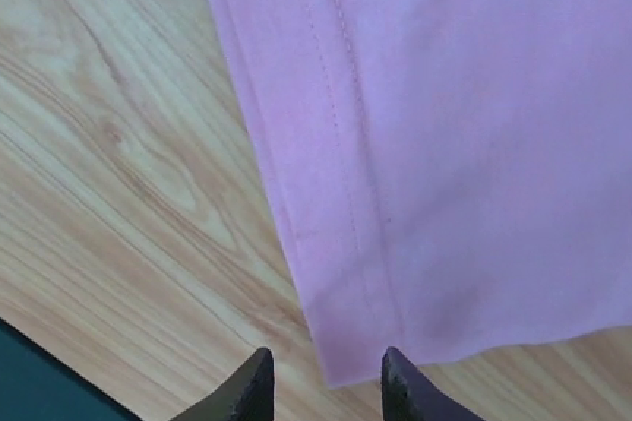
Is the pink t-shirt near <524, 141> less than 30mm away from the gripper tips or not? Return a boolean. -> false
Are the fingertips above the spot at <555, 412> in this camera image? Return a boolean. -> true
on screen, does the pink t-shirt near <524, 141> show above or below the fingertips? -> above
